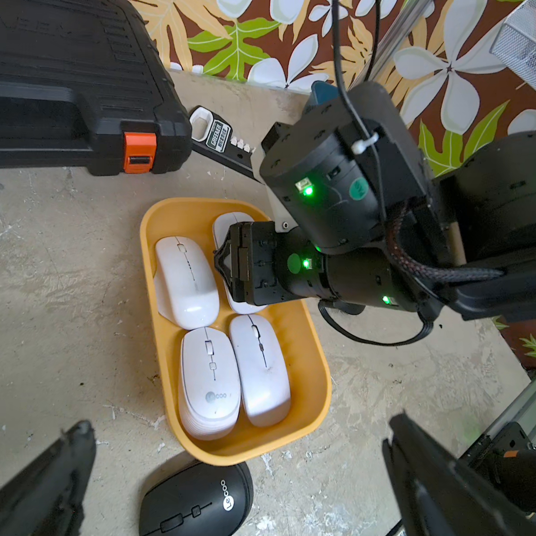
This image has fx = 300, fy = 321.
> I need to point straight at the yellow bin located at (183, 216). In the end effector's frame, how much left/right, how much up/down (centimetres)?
You'd move 7.5 cm left and 2.4 cm down.
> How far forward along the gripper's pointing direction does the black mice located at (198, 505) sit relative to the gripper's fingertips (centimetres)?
The black mice located at (198, 505): 7.2 cm.
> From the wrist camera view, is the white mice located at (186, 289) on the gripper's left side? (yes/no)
Yes
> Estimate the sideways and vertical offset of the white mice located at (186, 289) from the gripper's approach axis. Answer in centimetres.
You'd move 6.5 cm left and 7.8 cm down.
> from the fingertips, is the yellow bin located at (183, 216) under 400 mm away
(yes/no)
Yes
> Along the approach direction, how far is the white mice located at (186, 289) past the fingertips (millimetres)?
211 mm along the approach axis.
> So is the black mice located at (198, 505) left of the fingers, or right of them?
It's left for the black mice located at (198, 505).
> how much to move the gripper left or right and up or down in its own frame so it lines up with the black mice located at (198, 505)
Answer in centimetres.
Move 4.0 cm left and 18.2 cm down.
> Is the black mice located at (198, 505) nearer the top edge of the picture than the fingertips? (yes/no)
No.
